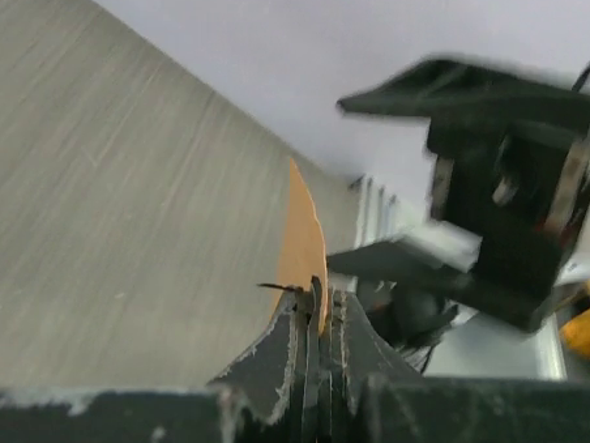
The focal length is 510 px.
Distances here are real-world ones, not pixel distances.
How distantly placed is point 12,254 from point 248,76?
0.443 m

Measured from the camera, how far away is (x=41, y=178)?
0.544 metres

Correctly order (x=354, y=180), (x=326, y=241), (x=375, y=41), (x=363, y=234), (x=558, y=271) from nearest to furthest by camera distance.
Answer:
(x=558, y=271) → (x=375, y=41) → (x=326, y=241) → (x=363, y=234) → (x=354, y=180)

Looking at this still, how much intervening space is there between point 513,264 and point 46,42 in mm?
595

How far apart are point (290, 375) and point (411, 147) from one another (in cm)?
81.9

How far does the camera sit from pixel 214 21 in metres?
0.745

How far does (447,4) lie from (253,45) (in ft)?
0.911

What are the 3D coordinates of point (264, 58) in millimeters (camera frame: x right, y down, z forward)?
(-45, -243, 774)

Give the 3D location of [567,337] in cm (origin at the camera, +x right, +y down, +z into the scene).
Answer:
(166.8, 71.2, 299.9)

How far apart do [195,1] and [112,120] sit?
0.726ft

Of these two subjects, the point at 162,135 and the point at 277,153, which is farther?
the point at 277,153

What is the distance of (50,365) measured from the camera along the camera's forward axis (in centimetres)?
46.2

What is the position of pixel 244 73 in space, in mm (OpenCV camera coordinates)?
(-76, -226, 797)

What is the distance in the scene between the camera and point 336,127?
2.783 feet

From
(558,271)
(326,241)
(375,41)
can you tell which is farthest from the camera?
(326,241)

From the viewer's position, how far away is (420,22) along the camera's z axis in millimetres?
694

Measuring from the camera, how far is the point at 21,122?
562 mm

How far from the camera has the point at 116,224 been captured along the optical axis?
22.48 inches

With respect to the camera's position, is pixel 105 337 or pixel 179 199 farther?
pixel 179 199

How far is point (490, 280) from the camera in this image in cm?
28.9

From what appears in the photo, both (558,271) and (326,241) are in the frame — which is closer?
(558,271)

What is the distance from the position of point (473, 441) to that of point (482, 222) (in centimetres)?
27.6

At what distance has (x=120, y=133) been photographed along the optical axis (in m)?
0.635
